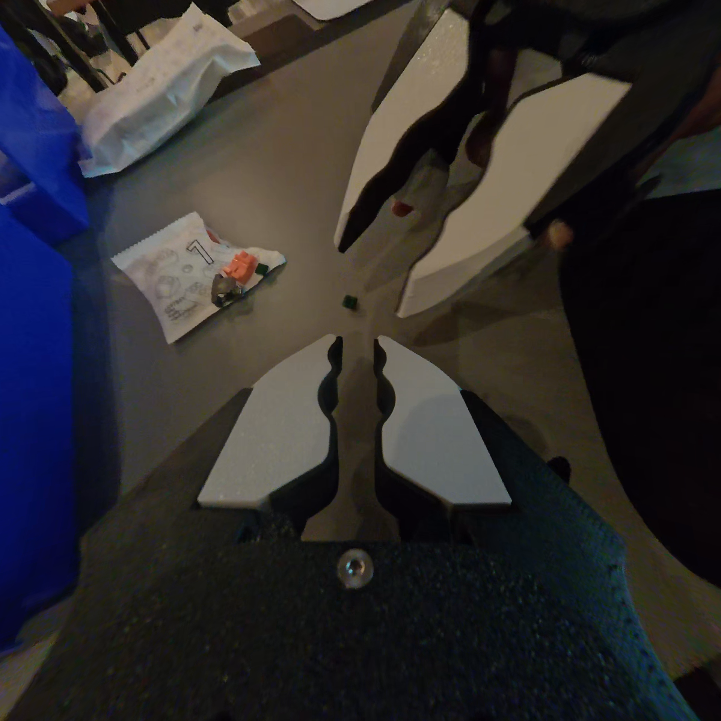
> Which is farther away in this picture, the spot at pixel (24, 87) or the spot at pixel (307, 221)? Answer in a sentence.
The spot at pixel (24, 87) is further away.
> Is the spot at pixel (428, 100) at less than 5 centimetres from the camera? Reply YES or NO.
NO
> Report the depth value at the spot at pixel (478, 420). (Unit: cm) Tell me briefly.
About 8.4 centimetres from the camera.
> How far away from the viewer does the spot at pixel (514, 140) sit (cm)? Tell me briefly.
9.8 centimetres.
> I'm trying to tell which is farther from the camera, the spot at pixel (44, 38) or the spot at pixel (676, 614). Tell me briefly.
The spot at pixel (44, 38), by depth.
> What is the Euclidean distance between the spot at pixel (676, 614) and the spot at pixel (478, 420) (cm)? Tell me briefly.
Estimated: 11.3 centimetres.
